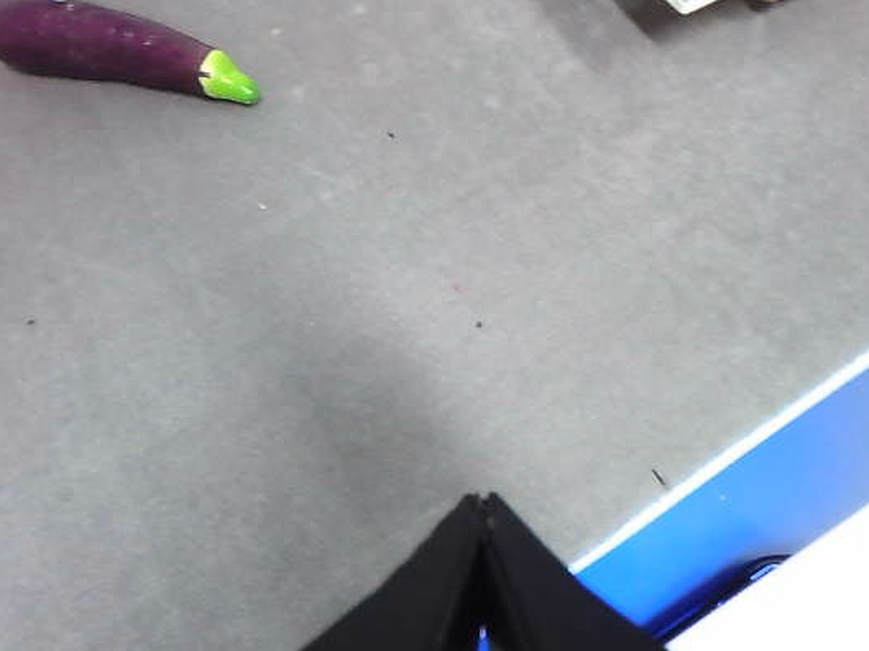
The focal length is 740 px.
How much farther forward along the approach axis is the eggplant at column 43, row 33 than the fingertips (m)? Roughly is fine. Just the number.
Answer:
0.36
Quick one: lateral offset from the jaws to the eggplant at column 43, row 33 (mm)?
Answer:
248 left
